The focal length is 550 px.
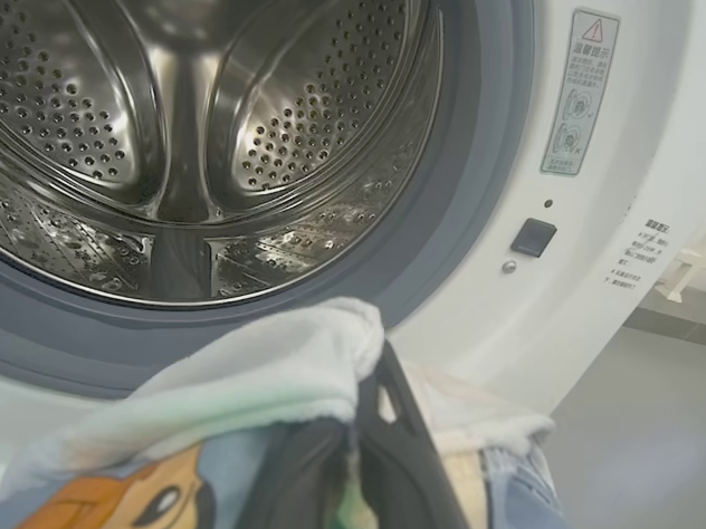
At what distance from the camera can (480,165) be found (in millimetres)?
277

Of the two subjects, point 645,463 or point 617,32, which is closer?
point 617,32

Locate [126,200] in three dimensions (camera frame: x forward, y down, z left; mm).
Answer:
(587, -68, 242)

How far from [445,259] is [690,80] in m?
0.150

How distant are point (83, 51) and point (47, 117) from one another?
3.01 inches

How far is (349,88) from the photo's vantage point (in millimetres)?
589

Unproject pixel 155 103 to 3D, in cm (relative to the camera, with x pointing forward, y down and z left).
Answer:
(54.5, -16.1, 19.7)

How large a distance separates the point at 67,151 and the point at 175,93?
0.412ft

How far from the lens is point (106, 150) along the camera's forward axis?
22.10 inches

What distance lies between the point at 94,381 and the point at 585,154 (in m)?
0.294

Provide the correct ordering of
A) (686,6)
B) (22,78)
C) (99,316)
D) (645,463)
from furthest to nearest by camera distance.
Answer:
(645,463) → (22,78) → (99,316) → (686,6)

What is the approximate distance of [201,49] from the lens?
52.3cm

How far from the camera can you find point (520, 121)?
26.6cm

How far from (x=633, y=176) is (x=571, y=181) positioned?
32 millimetres

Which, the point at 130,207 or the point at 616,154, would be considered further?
the point at 130,207

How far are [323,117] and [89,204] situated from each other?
0.262m

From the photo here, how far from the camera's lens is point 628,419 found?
1.069 metres

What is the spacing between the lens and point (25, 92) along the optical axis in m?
0.515

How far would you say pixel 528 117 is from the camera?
268mm

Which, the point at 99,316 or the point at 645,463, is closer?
the point at 99,316

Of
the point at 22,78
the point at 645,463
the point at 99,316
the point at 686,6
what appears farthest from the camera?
the point at 645,463

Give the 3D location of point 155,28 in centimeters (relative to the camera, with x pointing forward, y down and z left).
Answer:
(50.3, -21.9, 18.3)

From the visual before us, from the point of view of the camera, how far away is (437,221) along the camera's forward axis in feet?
0.972
